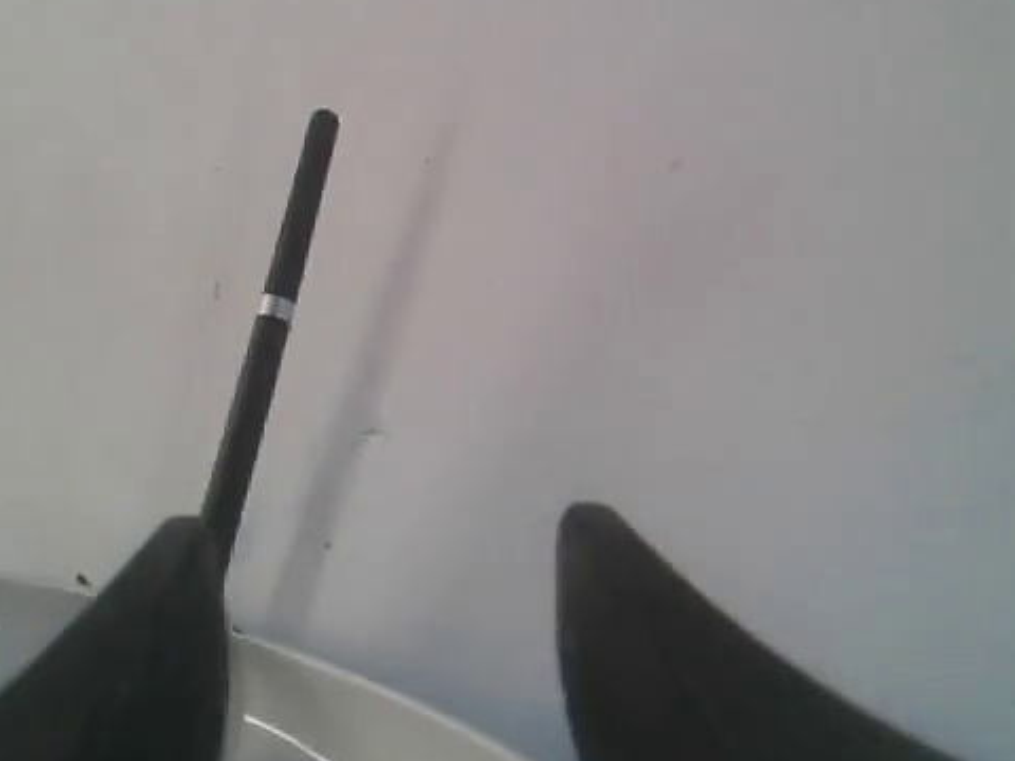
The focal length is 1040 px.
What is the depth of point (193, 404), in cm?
31.1
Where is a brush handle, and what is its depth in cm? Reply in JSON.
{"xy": [229, 485], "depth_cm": 29.7}
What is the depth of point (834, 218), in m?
0.27
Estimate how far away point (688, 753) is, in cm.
8.1
